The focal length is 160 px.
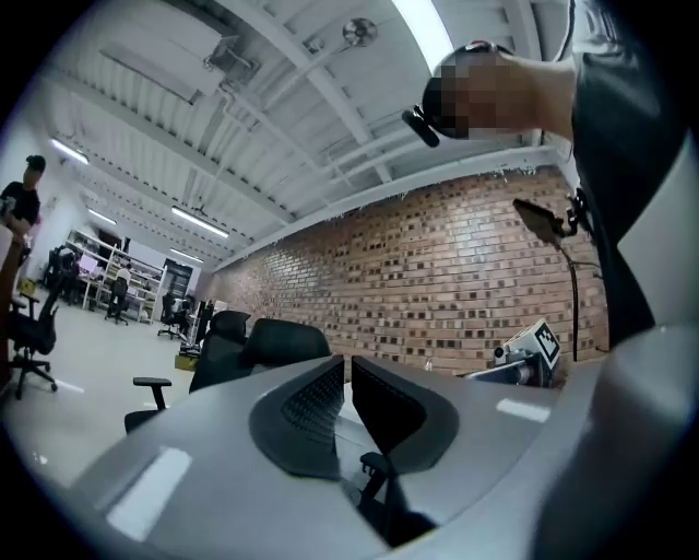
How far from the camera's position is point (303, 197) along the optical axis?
2.33 metres

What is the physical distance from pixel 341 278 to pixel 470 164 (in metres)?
1.65

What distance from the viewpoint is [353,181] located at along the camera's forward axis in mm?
1904

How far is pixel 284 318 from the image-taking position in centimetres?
188.9

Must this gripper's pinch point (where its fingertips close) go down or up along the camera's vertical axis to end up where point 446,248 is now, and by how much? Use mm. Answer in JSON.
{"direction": "up", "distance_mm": 273}

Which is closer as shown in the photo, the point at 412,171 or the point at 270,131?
the point at 270,131

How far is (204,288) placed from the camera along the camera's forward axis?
4.55m

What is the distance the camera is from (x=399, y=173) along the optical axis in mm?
1748

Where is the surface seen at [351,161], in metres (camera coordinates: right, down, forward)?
(0.045, -1.249, 1.543)

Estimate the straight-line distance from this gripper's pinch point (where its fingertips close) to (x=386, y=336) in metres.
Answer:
1.14

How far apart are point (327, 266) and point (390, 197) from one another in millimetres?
984

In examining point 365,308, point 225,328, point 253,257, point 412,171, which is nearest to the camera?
point 225,328

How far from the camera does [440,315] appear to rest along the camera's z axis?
0.99 meters

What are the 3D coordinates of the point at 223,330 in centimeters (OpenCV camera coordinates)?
(-72.2, 30.5, 81.1)

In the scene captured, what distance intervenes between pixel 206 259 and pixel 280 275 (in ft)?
14.38

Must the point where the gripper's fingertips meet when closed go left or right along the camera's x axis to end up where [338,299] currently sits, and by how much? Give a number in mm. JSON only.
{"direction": "left", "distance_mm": 91}

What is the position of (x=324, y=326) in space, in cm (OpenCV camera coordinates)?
(-20.6, 44.8, 150.5)

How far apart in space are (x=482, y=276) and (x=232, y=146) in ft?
9.32

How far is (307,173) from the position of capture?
1.90m

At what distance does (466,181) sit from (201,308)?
18.528 ft

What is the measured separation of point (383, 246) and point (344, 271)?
0.44 meters

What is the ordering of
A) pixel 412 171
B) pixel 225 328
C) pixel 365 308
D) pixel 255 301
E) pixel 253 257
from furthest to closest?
1. pixel 253 257
2. pixel 255 301
3. pixel 412 171
4. pixel 365 308
5. pixel 225 328

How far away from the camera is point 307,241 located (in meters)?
2.14

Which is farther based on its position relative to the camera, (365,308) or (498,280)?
(365,308)

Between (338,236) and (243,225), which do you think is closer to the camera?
(338,236)

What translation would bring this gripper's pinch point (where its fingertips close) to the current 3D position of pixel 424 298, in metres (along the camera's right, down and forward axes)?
(0.532, 0.082, 0.978)

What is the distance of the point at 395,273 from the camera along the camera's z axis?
1.27 meters
